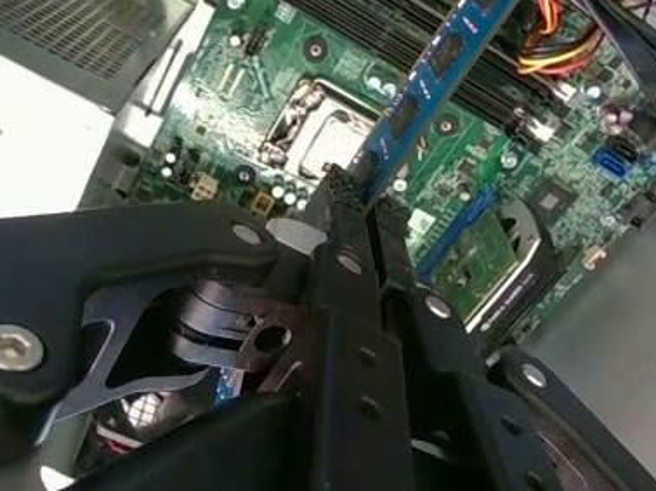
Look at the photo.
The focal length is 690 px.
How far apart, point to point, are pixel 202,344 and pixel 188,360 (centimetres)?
0.3
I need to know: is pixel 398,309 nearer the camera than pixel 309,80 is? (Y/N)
Y
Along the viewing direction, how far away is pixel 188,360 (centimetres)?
10.8
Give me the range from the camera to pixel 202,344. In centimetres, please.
10.9
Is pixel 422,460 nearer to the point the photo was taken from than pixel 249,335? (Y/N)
Y
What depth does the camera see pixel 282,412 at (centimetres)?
8.5
